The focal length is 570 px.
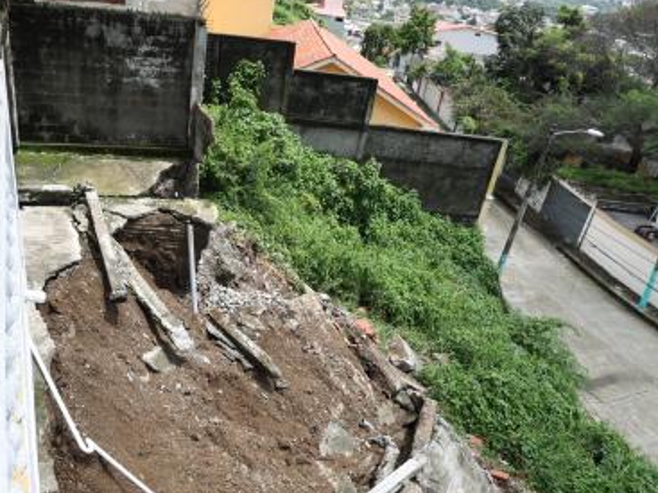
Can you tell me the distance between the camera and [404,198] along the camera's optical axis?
1358cm

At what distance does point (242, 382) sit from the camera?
5256mm

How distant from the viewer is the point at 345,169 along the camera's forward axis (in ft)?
41.9

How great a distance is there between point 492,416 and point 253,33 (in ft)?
47.9

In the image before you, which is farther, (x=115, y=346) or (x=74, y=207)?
(x=74, y=207)

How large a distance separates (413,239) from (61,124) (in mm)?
7856

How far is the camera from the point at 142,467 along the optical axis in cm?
360

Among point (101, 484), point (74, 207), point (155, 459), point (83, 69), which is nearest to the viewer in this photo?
point (101, 484)

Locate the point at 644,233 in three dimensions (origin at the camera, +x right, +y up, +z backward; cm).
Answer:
(1117, 47, -2188)

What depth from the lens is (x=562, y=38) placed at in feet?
103

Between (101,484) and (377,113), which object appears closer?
(101,484)

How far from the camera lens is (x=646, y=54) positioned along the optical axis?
31.5 metres

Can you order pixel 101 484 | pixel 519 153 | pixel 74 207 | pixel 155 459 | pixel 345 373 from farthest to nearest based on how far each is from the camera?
pixel 519 153 → pixel 345 373 → pixel 74 207 → pixel 155 459 → pixel 101 484

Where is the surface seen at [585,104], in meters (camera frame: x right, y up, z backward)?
(11.64, 6.55, -27.68)

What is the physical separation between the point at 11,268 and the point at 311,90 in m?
12.2

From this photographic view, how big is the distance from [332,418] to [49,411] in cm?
325

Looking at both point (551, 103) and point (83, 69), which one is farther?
point (551, 103)

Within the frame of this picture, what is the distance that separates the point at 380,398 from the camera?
693 centimetres

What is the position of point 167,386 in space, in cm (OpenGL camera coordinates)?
(-133, -114, -457)

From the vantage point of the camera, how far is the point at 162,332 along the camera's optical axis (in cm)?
495

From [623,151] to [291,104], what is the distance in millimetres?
21815

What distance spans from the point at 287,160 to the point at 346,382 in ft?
16.9

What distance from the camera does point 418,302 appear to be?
390 inches
